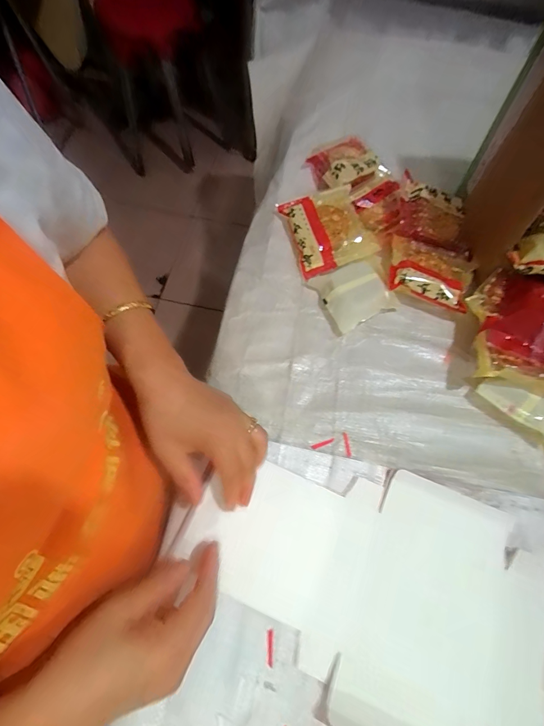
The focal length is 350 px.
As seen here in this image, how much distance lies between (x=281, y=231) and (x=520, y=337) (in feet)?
1.113

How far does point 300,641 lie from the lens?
323 millimetres

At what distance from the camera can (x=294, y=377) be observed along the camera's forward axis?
43.3cm

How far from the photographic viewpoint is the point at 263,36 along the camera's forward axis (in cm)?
110.4

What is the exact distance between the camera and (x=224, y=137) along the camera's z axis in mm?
1603

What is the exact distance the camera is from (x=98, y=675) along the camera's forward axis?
0.744 ft

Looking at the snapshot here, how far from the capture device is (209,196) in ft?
4.768

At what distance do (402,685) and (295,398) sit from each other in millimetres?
279

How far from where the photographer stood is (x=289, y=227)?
51.3 centimetres

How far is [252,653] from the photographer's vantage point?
318 mm

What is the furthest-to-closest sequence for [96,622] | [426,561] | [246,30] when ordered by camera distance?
[246,30] > [426,561] > [96,622]

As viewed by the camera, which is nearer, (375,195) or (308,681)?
(308,681)

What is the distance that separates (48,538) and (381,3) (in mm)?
1272

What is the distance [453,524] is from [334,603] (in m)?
0.143

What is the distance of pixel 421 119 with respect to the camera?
924 millimetres

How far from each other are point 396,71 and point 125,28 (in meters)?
1.069

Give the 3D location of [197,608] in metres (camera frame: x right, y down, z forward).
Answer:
(-0.058, 0.189, 0.272)

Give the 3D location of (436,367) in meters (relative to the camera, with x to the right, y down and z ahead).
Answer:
(0.209, 0.006, 0.447)

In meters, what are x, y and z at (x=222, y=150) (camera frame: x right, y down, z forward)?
(-0.219, -0.934, 1.550)

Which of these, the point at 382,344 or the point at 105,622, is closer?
the point at 105,622

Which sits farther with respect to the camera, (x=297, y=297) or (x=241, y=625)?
(x=297, y=297)

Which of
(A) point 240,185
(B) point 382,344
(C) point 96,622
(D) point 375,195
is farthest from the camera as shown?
(A) point 240,185

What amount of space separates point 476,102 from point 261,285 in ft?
2.323
